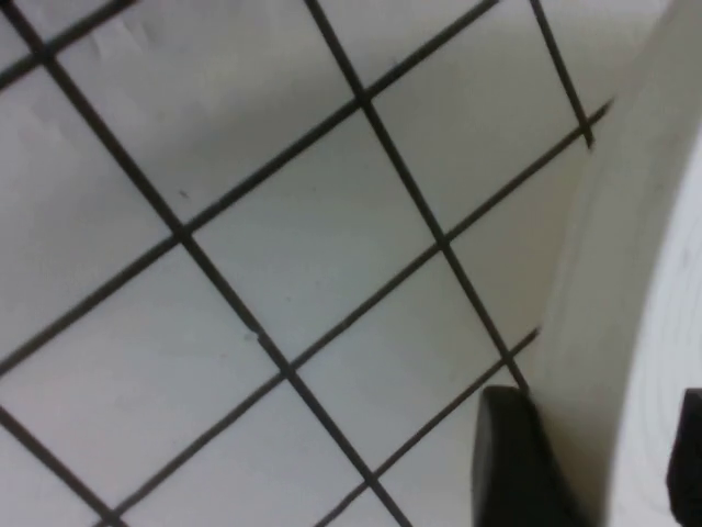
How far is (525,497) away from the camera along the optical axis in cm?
8.0

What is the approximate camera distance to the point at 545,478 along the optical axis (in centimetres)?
8.3

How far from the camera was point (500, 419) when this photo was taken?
0.100 m
